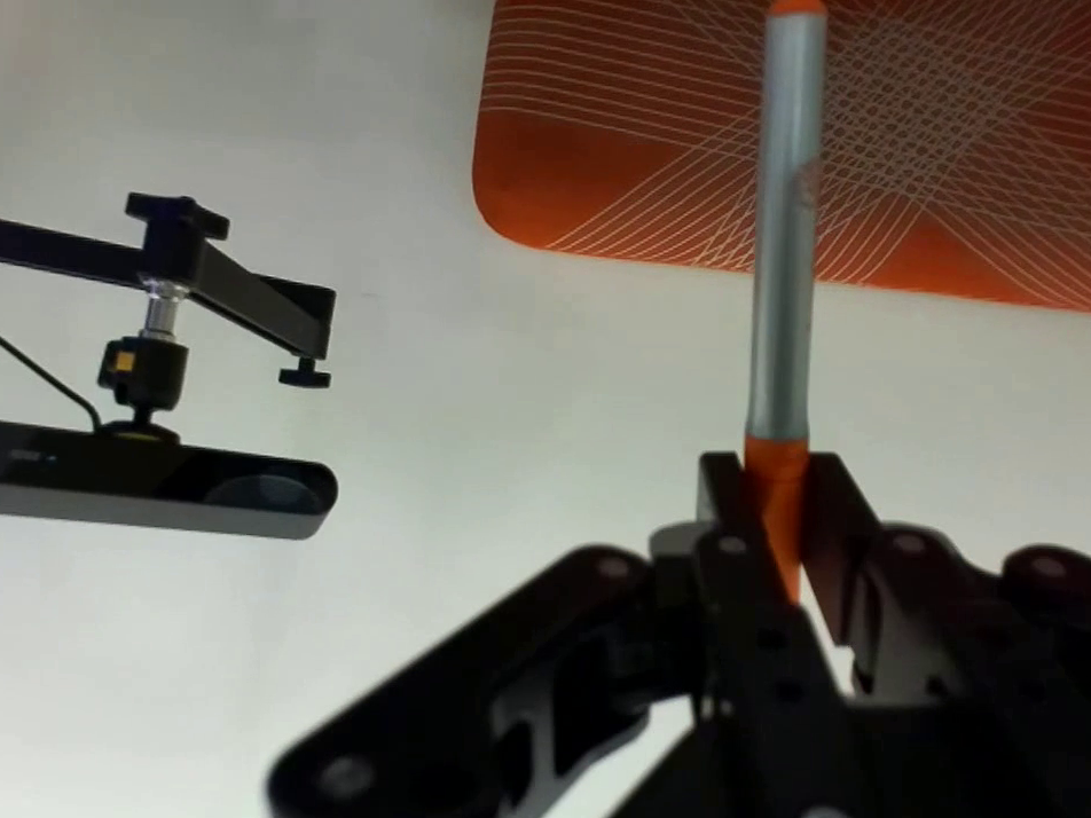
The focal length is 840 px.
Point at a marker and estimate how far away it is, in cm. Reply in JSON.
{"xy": [785, 297], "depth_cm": 15.7}
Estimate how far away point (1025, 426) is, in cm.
102.7
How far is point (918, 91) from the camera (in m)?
0.859
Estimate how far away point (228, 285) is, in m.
0.444
